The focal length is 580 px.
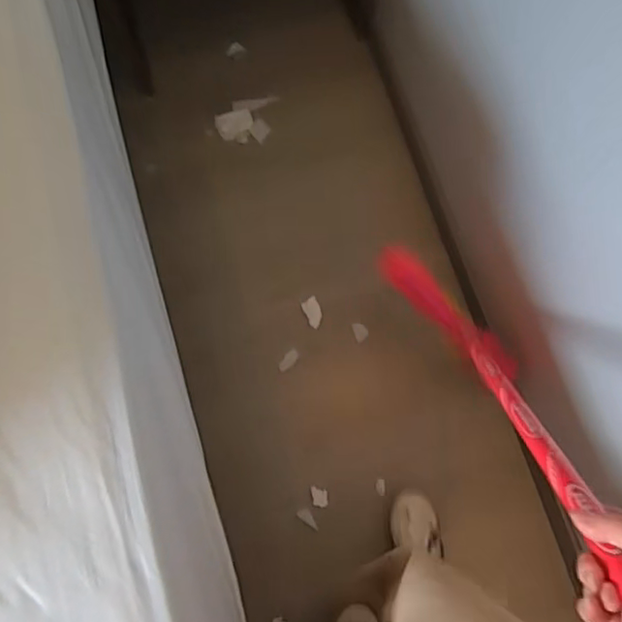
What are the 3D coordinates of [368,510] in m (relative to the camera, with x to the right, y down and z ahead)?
(0.115, 0.397, 1.152)

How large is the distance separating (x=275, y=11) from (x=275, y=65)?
0.453ft

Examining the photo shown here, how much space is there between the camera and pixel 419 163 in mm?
1290

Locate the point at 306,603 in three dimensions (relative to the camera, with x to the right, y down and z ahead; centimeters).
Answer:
(-0.8, 55.8, 110.4)

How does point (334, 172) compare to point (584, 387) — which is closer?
point (584, 387)

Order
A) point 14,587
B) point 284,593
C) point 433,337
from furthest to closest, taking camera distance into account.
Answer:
point 433,337, point 284,593, point 14,587

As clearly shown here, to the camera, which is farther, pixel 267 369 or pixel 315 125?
pixel 315 125

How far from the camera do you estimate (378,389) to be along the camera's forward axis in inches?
47.65

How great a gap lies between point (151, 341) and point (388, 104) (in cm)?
88.4

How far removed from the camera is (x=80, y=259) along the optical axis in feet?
2.32

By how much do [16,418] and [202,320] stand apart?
553mm

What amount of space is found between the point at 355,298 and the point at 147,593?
78.4 cm

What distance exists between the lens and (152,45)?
1439 millimetres

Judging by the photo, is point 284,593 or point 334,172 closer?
point 284,593

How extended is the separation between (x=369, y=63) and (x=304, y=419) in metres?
0.86

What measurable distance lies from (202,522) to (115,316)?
0.29m

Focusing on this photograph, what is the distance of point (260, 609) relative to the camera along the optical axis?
42.88 inches

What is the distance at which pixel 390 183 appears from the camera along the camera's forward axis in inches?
51.23

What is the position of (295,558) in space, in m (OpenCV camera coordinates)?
(-0.031, 0.479, 1.117)

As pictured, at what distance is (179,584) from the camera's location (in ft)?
2.02

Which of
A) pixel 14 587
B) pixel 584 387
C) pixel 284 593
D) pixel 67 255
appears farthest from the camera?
pixel 284 593

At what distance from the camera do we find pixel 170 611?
0.58 metres

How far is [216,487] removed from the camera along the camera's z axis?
110.0 cm
